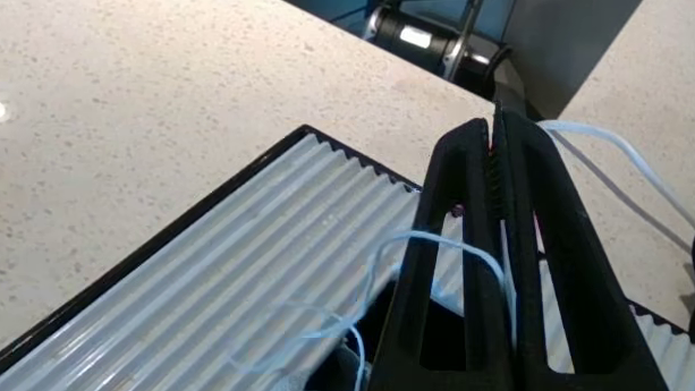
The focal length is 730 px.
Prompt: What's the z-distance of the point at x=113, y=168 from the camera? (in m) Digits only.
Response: 0.407

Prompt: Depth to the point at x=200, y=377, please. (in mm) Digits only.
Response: 150

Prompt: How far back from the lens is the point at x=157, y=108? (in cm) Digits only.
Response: 44.7

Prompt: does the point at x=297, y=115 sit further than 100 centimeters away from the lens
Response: no

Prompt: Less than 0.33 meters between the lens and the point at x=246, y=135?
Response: no

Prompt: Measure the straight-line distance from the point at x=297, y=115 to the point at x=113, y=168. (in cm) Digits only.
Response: 11.4

